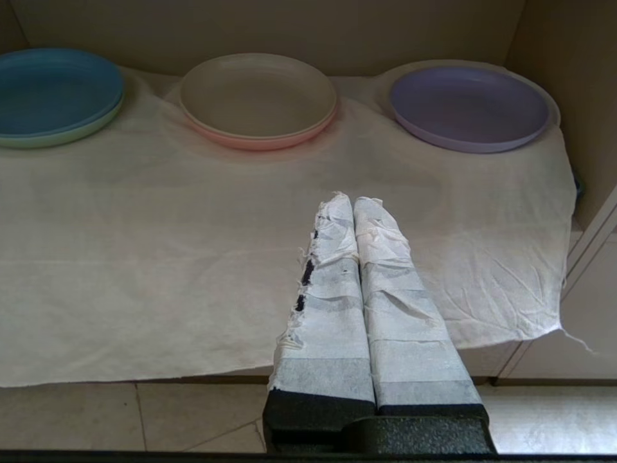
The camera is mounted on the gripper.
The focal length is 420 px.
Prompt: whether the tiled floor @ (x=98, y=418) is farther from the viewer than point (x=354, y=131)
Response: yes

